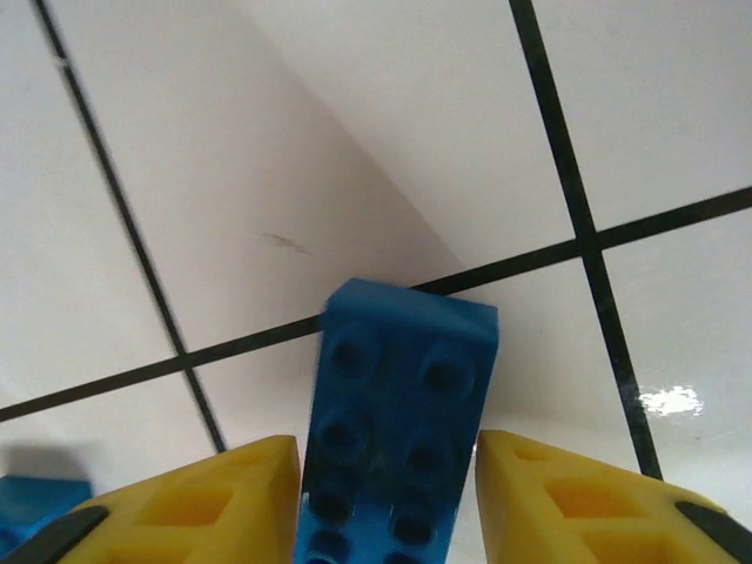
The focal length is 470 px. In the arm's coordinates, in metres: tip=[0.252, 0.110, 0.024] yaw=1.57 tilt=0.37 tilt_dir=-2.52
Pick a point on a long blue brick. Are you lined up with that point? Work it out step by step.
Long blue brick: pixel (400, 388)
Where the gripper would land: (385, 458)
Gap right in the image ≈ 0.005 m
Gap up in the image ≈ 0.020 m
Image right, in the arm's axes = (cos(yaw), sin(yaw)) = (cos(1.57), sin(1.57)) = (0.001, 1.000)
Image up, in the arm's axes = (-sin(yaw), cos(yaw)) = (-1.000, 0.001)
Move = gap right × image right + gap up × image up = 0.005 × (0.001, 1.000) + 0.020 × (-1.000, 0.001) = (-0.020, 0.005) m
New position = tip + move = (0.252, 0.110) + (-0.020, 0.005) = (0.232, 0.115) m
Distance to move = √((-0.020)² + 0.005²) = 0.021 m
Lined up (within 0.02 m)? 0.021 ≥ 0.02, so no
